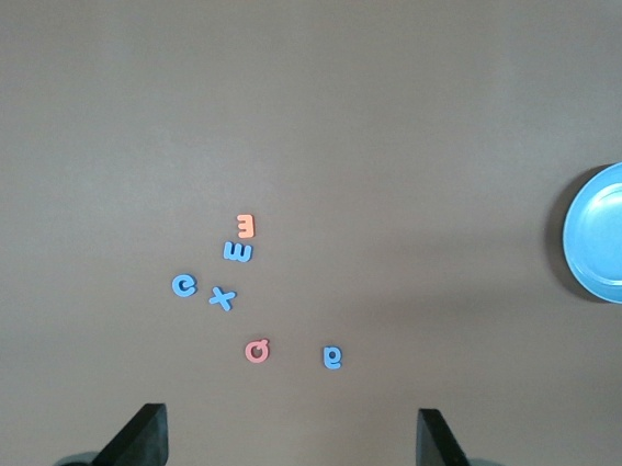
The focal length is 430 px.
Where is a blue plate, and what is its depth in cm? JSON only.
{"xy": [614, 236], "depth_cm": 59.8}
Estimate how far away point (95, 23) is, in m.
0.557
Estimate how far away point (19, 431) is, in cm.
63.3
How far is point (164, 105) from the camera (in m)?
0.572
